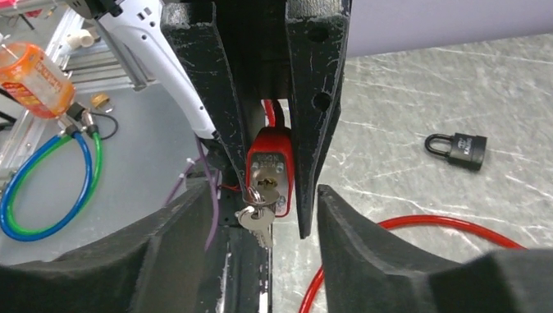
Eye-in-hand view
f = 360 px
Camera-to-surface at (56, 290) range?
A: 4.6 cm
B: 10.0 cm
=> A: 4.6 cm
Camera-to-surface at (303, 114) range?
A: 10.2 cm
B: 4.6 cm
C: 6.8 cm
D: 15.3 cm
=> D: 15.3 cm
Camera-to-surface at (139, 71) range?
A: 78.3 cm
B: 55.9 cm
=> A: 78.3 cm
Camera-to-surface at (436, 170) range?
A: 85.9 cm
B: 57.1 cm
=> B: 57.1 cm
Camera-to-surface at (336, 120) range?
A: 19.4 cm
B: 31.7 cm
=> A: 19.4 cm
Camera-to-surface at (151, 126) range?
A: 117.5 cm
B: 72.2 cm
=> B: 72.2 cm
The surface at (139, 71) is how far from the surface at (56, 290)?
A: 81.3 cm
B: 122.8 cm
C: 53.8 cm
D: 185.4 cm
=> A: 81.3 cm
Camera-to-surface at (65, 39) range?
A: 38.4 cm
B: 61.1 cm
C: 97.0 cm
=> C: 97.0 cm
